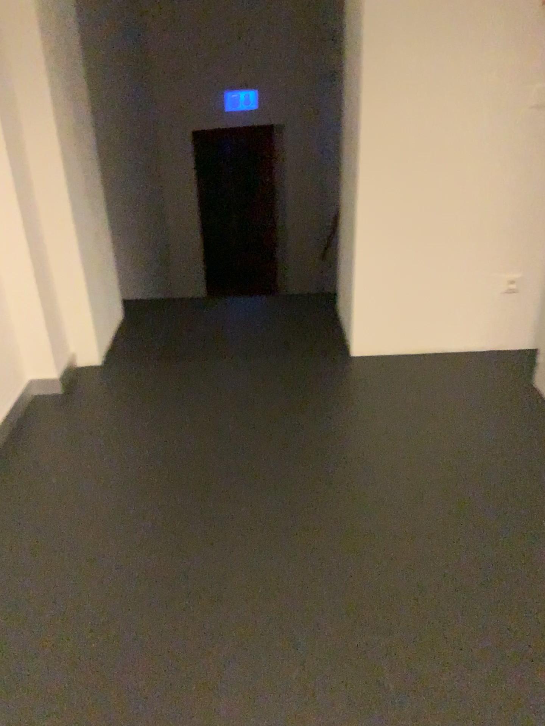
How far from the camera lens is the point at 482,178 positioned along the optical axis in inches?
102

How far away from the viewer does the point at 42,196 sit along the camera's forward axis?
99.1 inches

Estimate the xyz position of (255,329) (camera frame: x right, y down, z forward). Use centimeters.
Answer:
(-8, -14, 326)

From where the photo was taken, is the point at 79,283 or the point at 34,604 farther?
the point at 79,283

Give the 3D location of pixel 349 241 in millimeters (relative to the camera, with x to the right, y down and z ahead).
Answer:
(372, -546, 2908)

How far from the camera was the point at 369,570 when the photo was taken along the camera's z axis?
69.1 inches

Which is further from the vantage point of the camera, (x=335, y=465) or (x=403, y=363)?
(x=403, y=363)

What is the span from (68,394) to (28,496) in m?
0.67

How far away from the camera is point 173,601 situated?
168 cm

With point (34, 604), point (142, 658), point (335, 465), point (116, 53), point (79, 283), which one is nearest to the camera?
point (142, 658)

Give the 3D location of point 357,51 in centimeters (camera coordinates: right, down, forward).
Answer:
(35, -123, 245)

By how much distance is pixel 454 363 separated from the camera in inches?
113

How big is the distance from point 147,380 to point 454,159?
165cm

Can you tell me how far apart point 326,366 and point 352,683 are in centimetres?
160

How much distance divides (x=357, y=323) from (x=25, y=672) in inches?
77.3

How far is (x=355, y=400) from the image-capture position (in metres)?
2.59

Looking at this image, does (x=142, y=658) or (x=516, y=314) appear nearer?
(x=142, y=658)

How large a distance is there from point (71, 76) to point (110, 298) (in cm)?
111

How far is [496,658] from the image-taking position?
1.49 m

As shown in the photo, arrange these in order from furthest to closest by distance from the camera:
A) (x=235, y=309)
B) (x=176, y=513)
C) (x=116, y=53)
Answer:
(x=116, y=53), (x=235, y=309), (x=176, y=513)

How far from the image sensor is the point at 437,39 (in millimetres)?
2344

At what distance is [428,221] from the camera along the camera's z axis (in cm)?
267

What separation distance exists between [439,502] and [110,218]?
10.2 feet
